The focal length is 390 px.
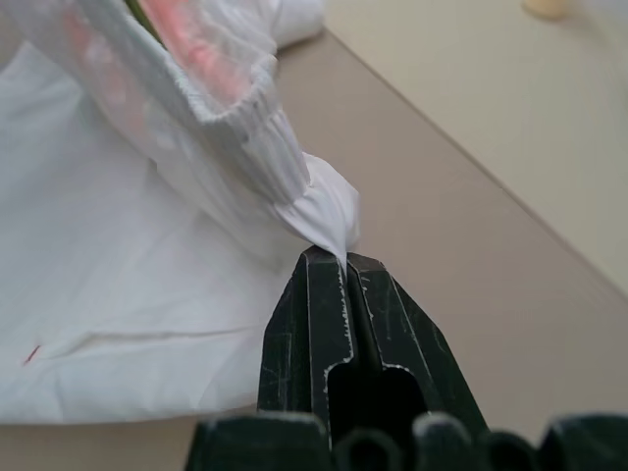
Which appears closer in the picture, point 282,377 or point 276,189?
point 282,377

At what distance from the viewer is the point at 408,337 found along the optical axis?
2.48 inches

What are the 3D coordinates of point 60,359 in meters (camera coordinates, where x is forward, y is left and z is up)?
(0.154, 0.100, -0.050)

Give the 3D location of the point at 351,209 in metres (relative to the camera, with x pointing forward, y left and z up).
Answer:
(0.088, -0.009, 0.006)

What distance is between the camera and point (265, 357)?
61mm

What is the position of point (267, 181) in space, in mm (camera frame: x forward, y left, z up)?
(84, 9, 11)

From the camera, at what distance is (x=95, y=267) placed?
0.181 meters

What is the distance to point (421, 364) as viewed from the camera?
5.9 cm

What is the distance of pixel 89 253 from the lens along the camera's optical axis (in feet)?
0.616

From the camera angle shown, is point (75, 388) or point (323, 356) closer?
point (323, 356)

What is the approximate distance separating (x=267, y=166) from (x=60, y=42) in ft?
0.491

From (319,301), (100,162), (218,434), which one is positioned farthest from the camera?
(100,162)

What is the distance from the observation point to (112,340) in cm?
15.6

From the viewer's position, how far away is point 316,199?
0.282 feet

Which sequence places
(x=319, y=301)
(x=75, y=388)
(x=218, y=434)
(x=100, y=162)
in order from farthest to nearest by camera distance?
(x=100, y=162)
(x=75, y=388)
(x=319, y=301)
(x=218, y=434)

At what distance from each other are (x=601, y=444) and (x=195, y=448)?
0.162 ft

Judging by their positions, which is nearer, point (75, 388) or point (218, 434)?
point (218, 434)

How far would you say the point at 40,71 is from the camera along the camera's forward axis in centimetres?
24.3

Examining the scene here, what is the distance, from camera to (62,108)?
0.233 m

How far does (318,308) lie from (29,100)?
0.269 meters

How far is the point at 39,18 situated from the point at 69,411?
160 millimetres

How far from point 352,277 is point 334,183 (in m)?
0.025

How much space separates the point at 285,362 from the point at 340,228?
0.034m
